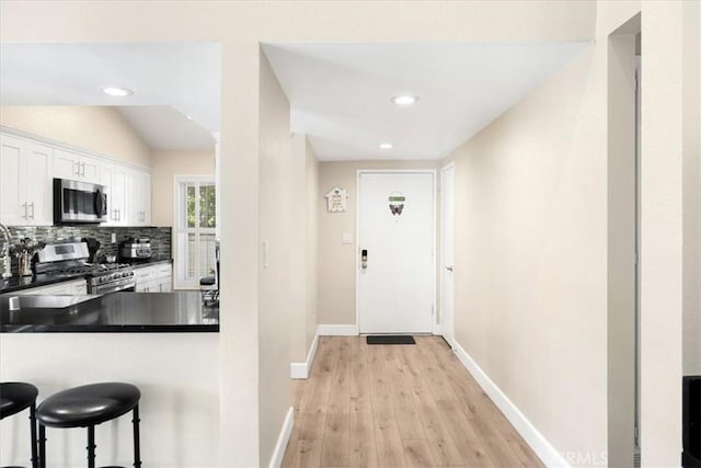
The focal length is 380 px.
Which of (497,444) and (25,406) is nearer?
(25,406)

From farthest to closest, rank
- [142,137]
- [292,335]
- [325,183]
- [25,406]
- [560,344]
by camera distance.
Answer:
[142,137], [325,183], [292,335], [560,344], [25,406]

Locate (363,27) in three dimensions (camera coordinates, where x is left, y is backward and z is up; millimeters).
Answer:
(-56, -1670, 908)

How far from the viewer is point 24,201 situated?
357 cm

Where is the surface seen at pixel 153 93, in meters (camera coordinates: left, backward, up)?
(1.19, -2.29, 0.85)

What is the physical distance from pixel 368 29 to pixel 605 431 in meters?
2.05

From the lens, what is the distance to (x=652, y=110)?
3.42 feet

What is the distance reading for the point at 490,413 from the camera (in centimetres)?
270

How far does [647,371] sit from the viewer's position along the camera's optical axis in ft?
3.48

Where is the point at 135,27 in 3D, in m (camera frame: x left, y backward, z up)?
(0.94, -1.65, 0.90)

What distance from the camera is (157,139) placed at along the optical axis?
224 inches

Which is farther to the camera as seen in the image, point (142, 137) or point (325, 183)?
point (142, 137)

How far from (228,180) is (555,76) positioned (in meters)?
1.75

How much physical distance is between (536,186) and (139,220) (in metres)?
5.34

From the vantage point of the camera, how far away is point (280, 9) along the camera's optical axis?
1677 mm

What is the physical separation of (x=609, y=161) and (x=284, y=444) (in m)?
2.24

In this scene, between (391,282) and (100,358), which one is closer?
(100,358)

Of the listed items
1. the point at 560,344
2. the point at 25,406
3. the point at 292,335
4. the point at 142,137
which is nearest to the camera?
the point at 25,406

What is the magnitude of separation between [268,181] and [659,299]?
5.19 ft

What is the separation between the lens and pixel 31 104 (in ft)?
8.21

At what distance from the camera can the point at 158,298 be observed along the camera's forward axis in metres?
2.33

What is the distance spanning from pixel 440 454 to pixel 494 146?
2.17 meters

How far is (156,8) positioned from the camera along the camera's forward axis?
166 centimetres
